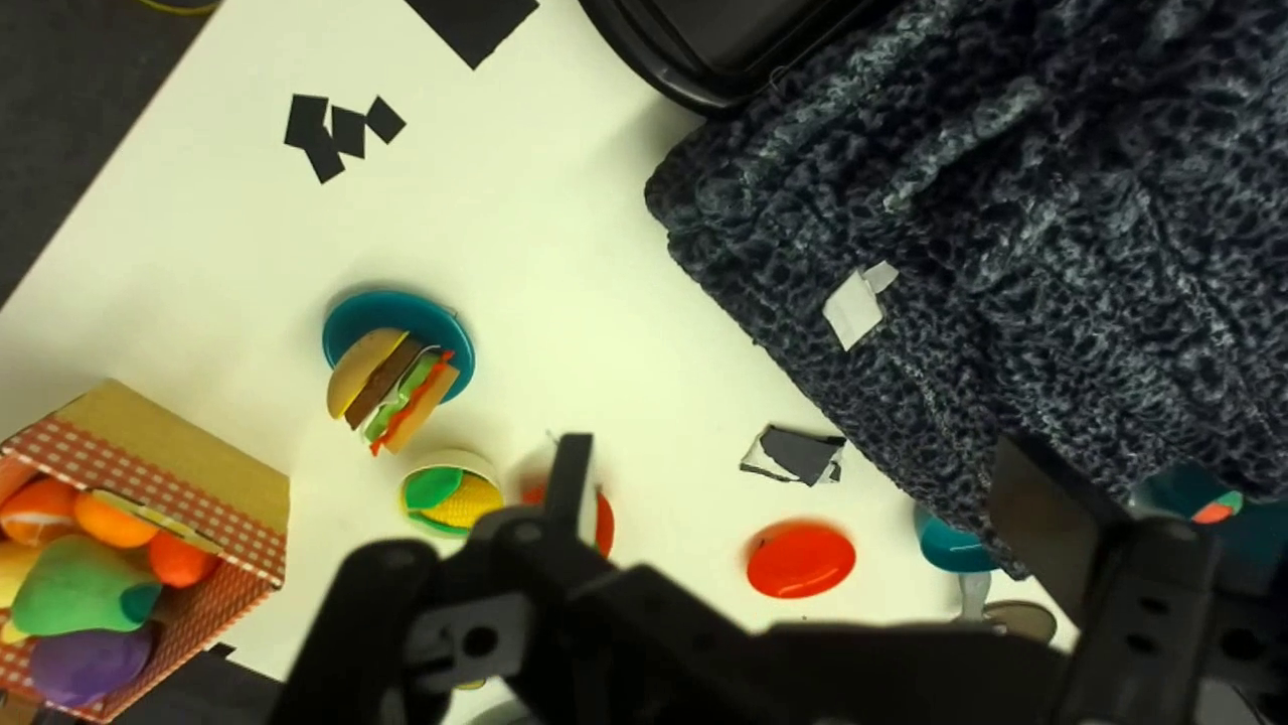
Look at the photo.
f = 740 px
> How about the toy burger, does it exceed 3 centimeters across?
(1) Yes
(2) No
(1) Yes
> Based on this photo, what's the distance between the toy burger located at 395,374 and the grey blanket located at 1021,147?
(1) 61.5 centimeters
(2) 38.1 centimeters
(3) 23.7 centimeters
(2) 38.1 centimeters
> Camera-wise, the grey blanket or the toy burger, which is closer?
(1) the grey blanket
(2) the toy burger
(1) the grey blanket
